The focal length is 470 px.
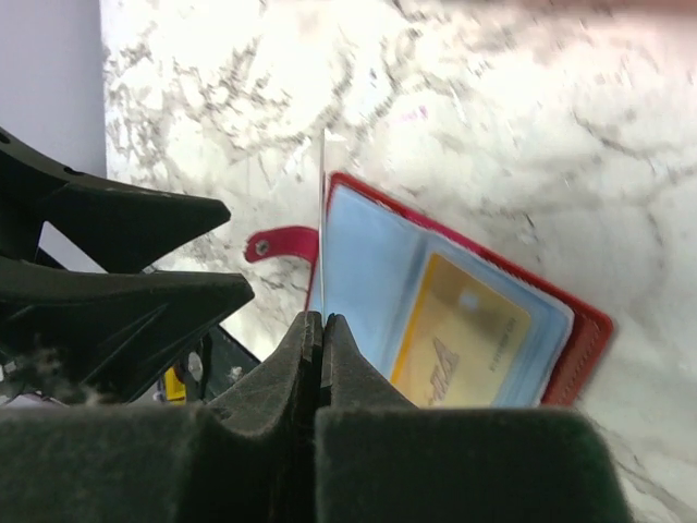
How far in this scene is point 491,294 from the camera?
0.188 meters

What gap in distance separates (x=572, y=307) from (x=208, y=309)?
0.148m

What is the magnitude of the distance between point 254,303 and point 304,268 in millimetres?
78

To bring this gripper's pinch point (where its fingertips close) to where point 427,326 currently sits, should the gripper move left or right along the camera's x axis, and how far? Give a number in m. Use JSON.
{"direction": "right", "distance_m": 0.043}

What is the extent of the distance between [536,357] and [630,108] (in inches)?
3.58

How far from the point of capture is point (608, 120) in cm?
15.8

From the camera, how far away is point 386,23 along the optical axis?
22.7cm

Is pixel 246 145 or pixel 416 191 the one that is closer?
pixel 416 191

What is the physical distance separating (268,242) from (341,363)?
0.601 ft

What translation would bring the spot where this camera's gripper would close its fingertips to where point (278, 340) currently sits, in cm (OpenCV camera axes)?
(-4.4, 3.7, 19.2)

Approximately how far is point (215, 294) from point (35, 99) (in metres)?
0.566

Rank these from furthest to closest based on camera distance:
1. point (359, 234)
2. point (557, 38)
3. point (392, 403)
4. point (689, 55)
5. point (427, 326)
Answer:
point (359, 234)
point (427, 326)
point (557, 38)
point (689, 55)
point (392, 403)

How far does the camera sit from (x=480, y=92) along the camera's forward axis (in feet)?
0.634

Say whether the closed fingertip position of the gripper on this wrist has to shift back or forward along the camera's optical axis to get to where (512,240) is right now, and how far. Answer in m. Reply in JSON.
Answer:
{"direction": "forward", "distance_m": 0.041}

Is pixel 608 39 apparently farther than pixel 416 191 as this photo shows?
No

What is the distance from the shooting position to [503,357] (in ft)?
0.609

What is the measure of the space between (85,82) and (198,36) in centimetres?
33.9

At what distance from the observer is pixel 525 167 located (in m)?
0.182

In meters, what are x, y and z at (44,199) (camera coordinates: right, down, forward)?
(-0.147, -0.030, 0.224)

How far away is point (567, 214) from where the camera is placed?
172 mm

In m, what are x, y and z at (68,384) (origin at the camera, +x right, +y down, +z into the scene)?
(-0.111, 0.048, 0.183)

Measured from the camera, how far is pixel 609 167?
0.159 m

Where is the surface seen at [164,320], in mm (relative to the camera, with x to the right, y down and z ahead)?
(-78, 25, 199)

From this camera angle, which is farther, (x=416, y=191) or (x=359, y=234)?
(x=359, y=234)

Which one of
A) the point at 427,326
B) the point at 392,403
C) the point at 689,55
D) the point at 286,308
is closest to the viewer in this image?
the point at 392,403

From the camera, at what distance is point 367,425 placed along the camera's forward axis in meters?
0.033

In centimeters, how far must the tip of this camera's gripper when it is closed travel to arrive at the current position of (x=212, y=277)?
8.0
